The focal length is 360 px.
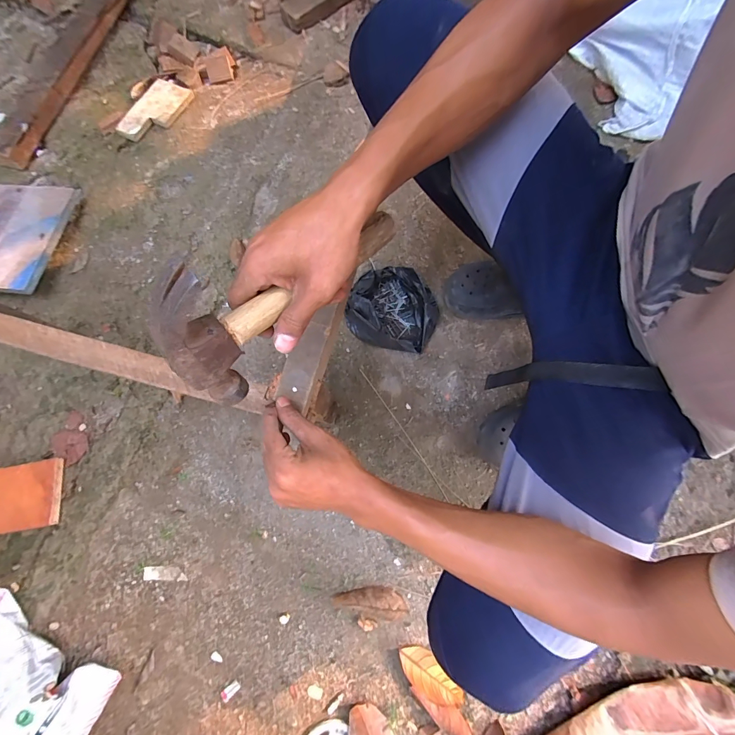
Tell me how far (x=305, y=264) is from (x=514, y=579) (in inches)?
11.79

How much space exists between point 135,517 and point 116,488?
6.2 centimetres

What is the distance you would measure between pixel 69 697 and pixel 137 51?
1.325 metres

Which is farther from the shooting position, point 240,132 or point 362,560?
point 240,132

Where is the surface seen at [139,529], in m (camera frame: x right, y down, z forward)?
(-0.406, 0.288, 0.633)

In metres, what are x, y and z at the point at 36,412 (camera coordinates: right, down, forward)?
(-0.627, 0.086, 0.673)

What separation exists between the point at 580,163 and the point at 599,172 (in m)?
0.028

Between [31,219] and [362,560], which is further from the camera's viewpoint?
[31,219]

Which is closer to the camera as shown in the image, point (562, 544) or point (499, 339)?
point (562, 544)

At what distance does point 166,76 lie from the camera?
2.834 feet

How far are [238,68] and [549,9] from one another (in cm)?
90.7

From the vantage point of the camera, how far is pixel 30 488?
0.617 metres

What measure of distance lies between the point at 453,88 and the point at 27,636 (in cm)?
87.7

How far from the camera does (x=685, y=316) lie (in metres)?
0.273

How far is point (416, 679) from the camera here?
1.862ft

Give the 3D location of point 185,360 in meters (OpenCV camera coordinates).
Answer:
(-0.127, -0.005, 0.247)

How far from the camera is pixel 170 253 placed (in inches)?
29.32

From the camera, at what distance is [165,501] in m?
0.644

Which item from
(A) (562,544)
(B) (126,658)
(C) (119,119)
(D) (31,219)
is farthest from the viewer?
(C) (119,119)

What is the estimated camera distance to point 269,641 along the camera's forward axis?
1.953ft

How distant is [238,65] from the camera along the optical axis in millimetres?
894

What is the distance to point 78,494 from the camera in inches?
24.60

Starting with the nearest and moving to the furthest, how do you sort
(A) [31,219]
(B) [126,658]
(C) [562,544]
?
(C) [562,544] → (B) [126,658] → (A) [31,219]
